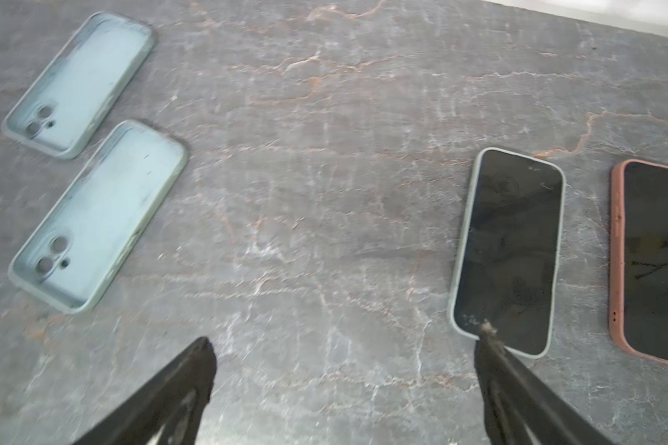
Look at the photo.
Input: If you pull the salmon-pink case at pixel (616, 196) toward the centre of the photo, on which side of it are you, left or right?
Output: left
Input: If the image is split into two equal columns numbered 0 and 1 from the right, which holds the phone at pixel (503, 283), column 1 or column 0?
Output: column 0
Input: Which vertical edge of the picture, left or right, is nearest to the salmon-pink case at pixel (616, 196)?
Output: right
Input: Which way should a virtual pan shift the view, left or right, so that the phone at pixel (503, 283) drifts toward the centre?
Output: right
